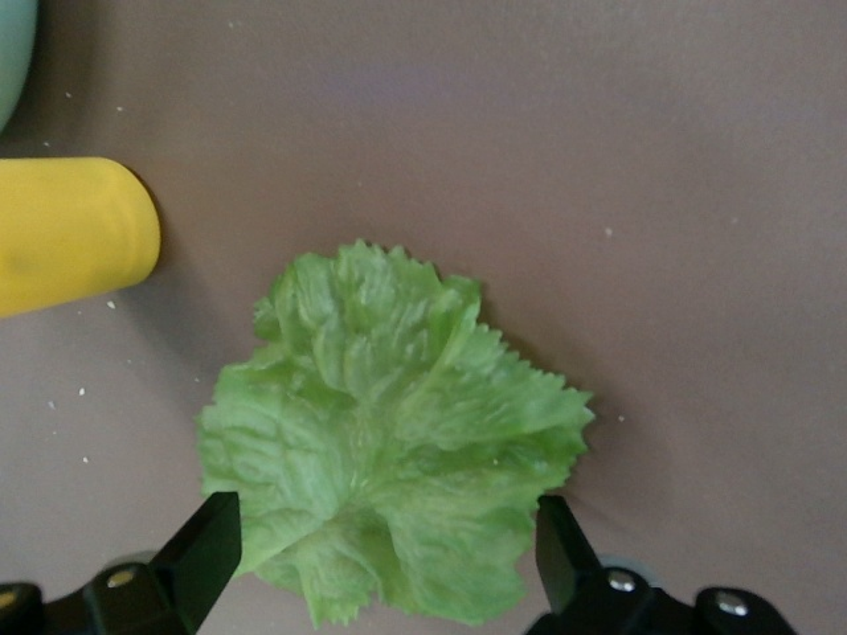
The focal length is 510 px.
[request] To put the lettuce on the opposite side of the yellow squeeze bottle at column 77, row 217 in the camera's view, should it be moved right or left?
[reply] left
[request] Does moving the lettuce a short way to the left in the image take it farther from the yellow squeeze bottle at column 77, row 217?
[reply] no
